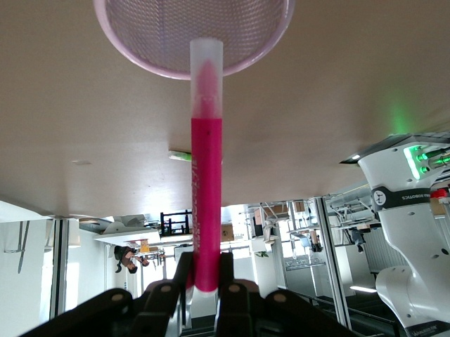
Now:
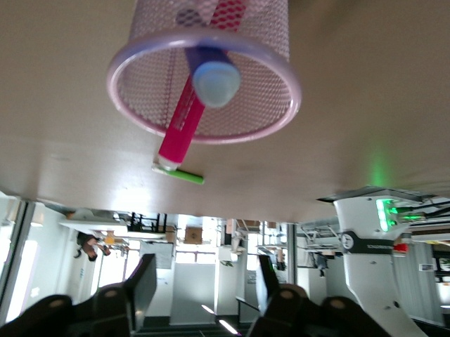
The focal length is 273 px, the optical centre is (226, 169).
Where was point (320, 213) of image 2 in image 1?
[346, 178]
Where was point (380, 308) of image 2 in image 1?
[427, 258]
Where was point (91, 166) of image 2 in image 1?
[111, 167]
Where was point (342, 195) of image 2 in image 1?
[366, 152]
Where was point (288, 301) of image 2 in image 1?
on the gripper
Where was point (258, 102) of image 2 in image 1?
[253, 16]
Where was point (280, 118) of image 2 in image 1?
[277, 21]
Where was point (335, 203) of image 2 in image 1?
[360, 162]
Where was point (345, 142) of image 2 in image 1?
[357, 84]
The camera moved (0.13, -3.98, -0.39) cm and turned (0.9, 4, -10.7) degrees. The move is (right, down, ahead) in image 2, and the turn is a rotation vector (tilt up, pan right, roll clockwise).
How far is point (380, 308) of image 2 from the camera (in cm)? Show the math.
Same point in image 1: (427, 258)
Lens distortion: small
Corrected for the turn = (427, 258) rotated by (-0.9, -4, 10.7) degrees = (381, 291)
Shift in y = 291 - 308 = -17 px
Pixels from centre = 291 - 169 = 122 px
Depth = (focal length * move down - pixels from centre * move ahead) / shift = (273 * (-3.98) - 122 * (-0.39)) / (-17) = (-1086.54 - (-47.58)) / (-17) = -1038.96 / (-17) = 61.1 cm
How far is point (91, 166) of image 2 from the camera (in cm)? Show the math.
Same point in image 1: (111, 167)
Lens distortion: small
Corrected for the turn = (111, 167) rotated by (-0.9, -4, 10.7) degrees = (90, 147)
Shift in y = 147 - 166 = -19 px
Pixels from centre = 147 - 169 = -22 px
Depth = (focal length * move down - pixels from centre * move ahead) / shift = (273 * (-3.98) - (-22) * (-0.39)) / (-19) = (-1086.54 - 8.58) / (-19) = -1095.12 / (-19) = 57.6 cm
